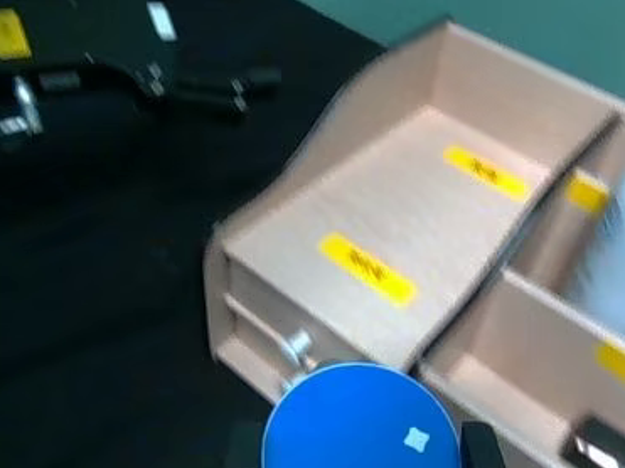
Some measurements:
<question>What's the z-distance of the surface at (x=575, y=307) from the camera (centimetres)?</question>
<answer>Maybe 28.2 centimetres.</answer>
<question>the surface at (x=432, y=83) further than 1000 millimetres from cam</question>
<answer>no</answer>
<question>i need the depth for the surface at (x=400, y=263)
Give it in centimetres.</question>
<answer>About 31.0 centimetres.</answer>
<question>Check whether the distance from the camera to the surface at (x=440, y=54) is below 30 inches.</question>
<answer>yes</answer>
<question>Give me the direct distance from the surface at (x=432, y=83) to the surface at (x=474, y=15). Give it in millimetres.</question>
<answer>Approximately 193 millimetres.</answer>
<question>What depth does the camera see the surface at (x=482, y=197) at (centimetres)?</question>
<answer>34.9 centimetres or so.</answer>
